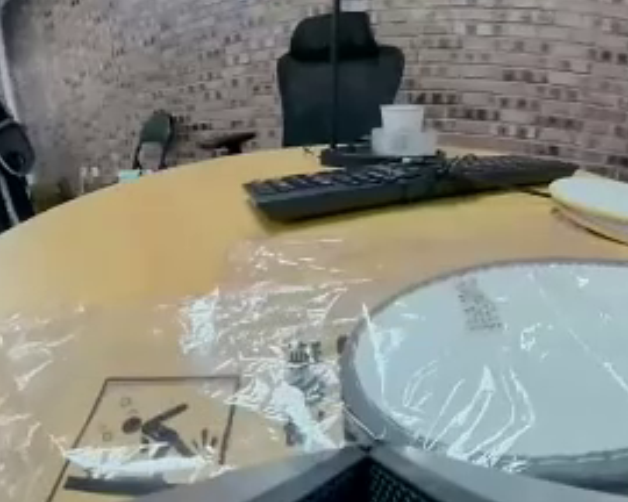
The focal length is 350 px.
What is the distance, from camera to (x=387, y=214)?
1.103 ft

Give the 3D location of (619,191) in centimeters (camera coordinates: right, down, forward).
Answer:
(31.0, -6.8, 28.1)

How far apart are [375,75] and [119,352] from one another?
130.3 centimetres

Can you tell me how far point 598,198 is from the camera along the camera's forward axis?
0.272 meters

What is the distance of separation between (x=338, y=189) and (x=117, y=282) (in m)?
0.209

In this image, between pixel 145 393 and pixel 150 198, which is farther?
pixel 150 198

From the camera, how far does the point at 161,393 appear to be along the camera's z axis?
155mm

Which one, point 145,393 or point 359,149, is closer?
point 145,393

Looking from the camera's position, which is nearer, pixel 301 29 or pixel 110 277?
pixel 110 277

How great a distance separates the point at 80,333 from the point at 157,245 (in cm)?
13.1

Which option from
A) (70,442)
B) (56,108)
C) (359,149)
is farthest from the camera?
(56,108)

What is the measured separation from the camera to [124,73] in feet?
7.663

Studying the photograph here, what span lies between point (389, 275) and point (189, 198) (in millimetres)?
321

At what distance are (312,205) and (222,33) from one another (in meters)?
2.015

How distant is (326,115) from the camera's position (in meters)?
1.338

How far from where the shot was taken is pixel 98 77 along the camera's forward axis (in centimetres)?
248.5

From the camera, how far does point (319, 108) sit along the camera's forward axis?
1344 millimetres

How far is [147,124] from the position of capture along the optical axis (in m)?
2.313

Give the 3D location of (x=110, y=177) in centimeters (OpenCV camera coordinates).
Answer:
(-179.1, -65.7, 292.0)

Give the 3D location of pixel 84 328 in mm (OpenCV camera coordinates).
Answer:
(-153, 49, 213)

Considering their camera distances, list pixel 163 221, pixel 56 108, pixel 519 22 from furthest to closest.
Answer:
1. pixel 56 108
2. pixel 519 22
3. pixel 163 221

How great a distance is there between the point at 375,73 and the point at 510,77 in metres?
0.604

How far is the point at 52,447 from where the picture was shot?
0.129m
